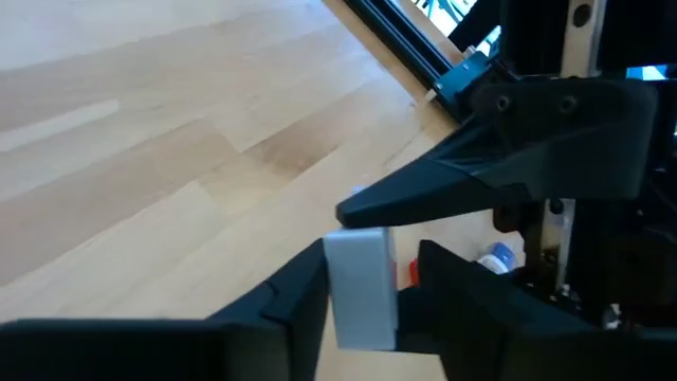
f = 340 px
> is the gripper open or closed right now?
it's closed around a small pale block.
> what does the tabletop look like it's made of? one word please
wood
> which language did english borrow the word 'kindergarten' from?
from german
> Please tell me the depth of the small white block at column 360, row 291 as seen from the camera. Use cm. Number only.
9.2
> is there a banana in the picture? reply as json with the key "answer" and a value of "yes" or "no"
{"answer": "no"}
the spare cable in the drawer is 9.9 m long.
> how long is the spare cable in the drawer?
9.9 m
